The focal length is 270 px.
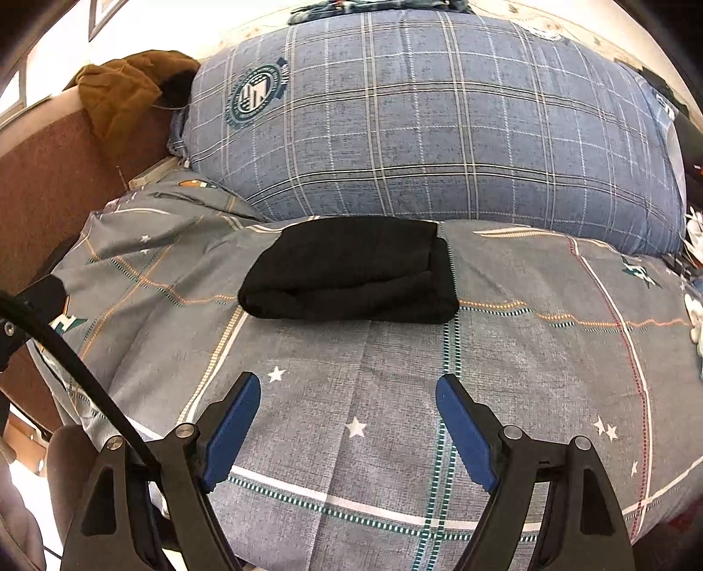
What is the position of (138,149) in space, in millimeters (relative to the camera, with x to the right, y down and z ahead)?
(-515, -375, 437)

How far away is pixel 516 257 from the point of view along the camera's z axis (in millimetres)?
302

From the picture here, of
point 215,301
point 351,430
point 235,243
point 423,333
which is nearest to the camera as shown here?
point 351,430

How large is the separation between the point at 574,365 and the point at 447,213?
13.43 inches

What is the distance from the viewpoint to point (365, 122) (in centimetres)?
39.1

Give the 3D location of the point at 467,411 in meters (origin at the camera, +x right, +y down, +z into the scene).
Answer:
(0.042, 0.038, 0.082)

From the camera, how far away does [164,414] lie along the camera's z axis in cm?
21.3

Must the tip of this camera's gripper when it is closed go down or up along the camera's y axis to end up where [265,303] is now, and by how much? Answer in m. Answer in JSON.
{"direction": "up", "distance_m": 0.034}

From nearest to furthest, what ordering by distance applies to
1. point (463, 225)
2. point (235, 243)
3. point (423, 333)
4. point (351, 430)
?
point (351, 430) < point (423, 333) < point (463, 225) < point (235, 243)

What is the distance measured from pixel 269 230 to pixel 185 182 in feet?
0.720

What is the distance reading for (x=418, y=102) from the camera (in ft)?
1.159

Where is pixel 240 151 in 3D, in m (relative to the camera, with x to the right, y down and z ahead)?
(-0.215, -0.306, 0.460)

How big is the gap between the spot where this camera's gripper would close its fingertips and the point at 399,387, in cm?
9.3

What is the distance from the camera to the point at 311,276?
245 mm

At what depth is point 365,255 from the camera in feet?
0.820

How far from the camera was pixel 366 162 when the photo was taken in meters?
0.421

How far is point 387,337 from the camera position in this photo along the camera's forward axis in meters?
0.247

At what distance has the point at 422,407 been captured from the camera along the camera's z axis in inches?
7.52

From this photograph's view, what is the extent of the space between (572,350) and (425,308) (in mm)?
157

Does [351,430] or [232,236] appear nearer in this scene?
[351,430]

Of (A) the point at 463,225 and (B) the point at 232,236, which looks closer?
(A) the point at 463,225

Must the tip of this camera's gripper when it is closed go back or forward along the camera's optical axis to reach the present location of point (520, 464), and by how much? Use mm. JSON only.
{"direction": "back", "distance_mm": 75}

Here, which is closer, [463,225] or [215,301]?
[215,301]

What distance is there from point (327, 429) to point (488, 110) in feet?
1.677

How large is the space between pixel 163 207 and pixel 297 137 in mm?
285

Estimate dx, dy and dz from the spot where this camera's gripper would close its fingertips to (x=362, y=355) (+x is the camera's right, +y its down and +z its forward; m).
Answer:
(0.013, 0.012, 0.106)

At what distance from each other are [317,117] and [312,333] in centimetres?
39.0
